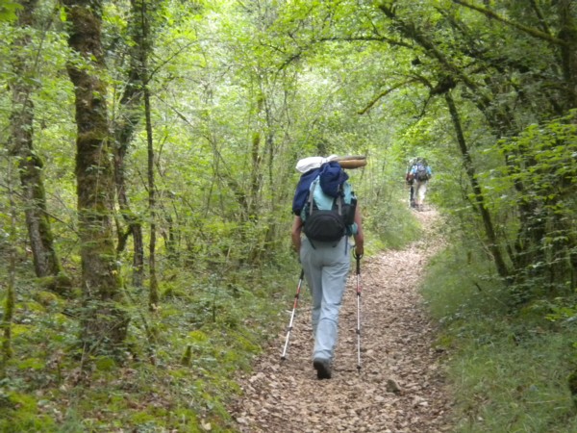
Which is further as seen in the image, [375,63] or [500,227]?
[375,63]

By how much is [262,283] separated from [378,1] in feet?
17.7

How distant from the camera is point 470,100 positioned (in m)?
7.24

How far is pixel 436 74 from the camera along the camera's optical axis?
23.5 feet

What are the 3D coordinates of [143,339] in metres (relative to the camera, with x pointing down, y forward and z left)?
(1.24, 5.05, 1.46)

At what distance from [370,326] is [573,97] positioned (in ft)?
15.1

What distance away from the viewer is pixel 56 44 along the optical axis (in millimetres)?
4691

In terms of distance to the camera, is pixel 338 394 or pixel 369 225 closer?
pixel 338 394

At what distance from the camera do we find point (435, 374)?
586 cm

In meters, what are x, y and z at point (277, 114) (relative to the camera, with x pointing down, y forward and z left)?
(-2.17, 10.62, 0.23)

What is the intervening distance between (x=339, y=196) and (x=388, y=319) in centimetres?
350

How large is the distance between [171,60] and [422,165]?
14833 mm

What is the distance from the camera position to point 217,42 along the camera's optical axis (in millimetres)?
9531

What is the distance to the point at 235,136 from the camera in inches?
380

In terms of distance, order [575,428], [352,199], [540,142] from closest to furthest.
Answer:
[575,428] → [540,142] → [352,199]

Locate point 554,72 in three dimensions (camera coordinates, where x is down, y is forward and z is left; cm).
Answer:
(-171, 595, -316)

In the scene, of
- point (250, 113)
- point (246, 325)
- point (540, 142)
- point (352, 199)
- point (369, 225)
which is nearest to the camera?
point (540, 142)

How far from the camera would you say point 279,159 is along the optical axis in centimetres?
1066

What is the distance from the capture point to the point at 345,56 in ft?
28.2

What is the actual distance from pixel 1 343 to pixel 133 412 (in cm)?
126

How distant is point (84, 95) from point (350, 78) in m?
6.83

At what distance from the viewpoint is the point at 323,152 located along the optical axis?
12.8 metres

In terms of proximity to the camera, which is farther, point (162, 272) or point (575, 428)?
point (162, 272)
